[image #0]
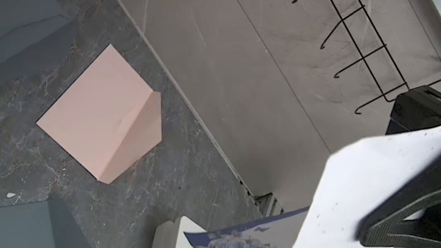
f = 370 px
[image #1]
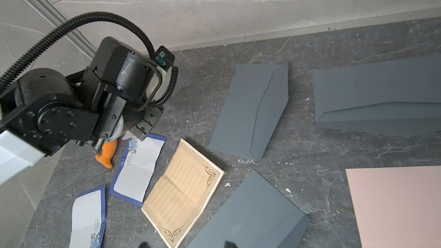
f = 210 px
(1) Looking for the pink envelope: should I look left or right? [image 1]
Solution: right
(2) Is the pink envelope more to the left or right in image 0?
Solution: left
